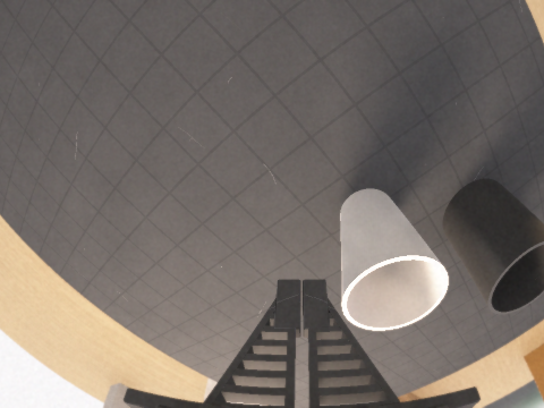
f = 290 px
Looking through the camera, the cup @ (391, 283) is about 20.2 cm away.
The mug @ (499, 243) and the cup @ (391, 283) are 8.8 cm apart.
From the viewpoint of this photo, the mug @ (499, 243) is 16.1 cm away.
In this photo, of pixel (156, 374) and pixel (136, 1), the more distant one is pixel (156, 374).
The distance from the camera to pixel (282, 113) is 20.7 cm.
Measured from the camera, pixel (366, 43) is 17.4 cm away.
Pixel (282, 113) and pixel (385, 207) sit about 10.2 cm from each other.
